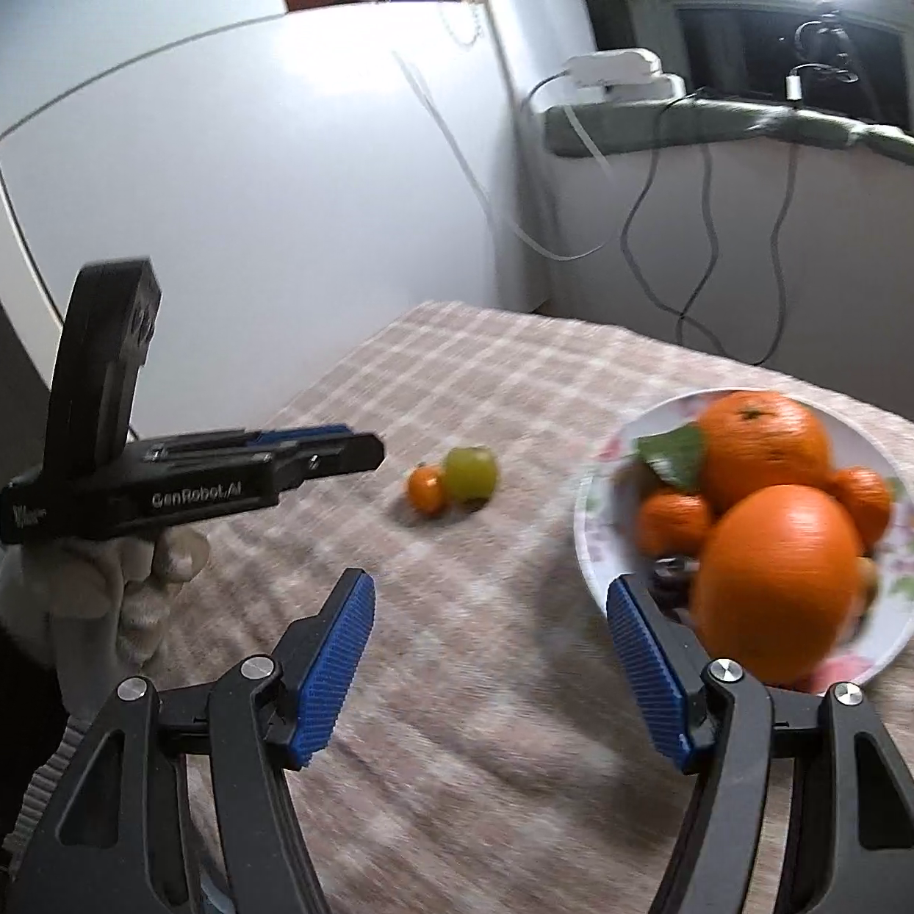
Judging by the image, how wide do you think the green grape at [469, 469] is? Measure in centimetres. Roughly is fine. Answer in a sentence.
The real-world width of the green grape at [469, 469] is close to 3 cm.
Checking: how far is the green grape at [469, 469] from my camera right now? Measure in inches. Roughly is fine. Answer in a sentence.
The z-distance from the camera to the green grape at [469, 469] is 10 in.
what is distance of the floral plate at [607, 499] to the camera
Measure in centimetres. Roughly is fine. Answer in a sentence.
The z-distance from the camera to the floral plate at [607, 499] is 21 cm.
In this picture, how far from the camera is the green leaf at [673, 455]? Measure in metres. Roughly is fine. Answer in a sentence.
The distance from the camera to the green leaf at [673, 455] is 0.19 m.
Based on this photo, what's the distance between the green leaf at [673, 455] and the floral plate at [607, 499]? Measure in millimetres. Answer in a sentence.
The Euclidean distance from the green leaf at [673, 455] to the floral plate at [607, 499] measures 38 mm.
